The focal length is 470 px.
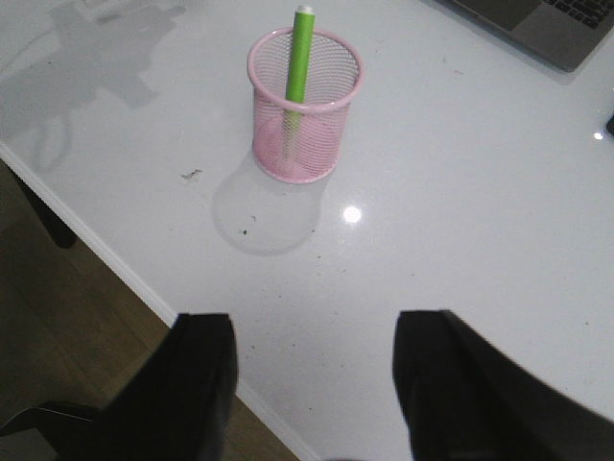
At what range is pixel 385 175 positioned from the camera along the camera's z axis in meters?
0.437

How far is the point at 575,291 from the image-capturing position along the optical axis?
0.394 meters

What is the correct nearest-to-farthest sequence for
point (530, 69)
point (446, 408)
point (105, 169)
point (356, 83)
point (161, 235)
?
point (446, 408)
point (356, 83)
point (161, 235)
point (105, 169)
point (530, 69)

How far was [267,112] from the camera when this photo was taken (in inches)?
14.04

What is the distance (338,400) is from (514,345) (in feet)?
0.476

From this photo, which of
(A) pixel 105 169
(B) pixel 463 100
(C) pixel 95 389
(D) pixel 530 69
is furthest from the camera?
(C) pixel 95 389

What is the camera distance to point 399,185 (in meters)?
0.432

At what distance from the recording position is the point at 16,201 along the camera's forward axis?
124.0 centimetres

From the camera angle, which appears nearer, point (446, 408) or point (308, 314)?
point (446, 408)

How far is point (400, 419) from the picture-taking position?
13.03 inches

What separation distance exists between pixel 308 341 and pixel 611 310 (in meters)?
0.250

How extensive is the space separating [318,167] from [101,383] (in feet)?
2.869

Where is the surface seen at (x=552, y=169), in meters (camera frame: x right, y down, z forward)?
(0.238, -0.048, 0.458)

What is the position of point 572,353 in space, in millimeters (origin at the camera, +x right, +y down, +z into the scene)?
(206, 103, 367)

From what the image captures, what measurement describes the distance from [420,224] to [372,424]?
0.559 ft

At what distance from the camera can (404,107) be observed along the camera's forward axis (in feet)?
1.583

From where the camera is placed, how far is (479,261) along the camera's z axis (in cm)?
40.0

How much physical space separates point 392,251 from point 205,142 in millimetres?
196

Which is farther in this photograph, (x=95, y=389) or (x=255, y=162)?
(x=95, y=389)

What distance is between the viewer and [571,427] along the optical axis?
72mm

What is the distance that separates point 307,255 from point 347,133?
0.138m

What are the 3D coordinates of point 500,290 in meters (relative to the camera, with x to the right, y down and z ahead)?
(0.160, 0.058, 0.388)

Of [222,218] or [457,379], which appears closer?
[457,379]
